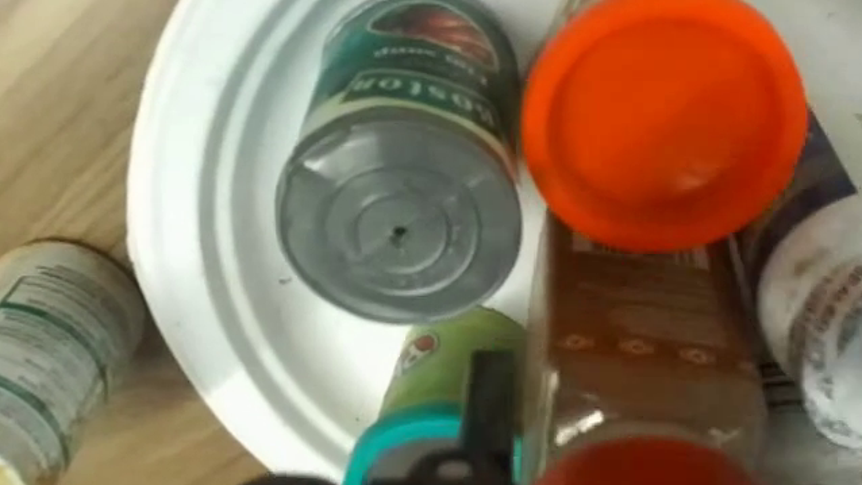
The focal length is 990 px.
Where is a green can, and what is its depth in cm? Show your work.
Position in the image: (396, 199)
Edge pixels: (292, 154), (515, 154)
Size in the image = 515 − 292 = 223 px
True size ≈ 3.9 cm
Distance from the camera = focal length × true size ÷ size in the image = 990 × 3.9 ÷ 223 = 17.3 cm
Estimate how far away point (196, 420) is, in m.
0.29
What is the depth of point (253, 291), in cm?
25.4
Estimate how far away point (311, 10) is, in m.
0.21
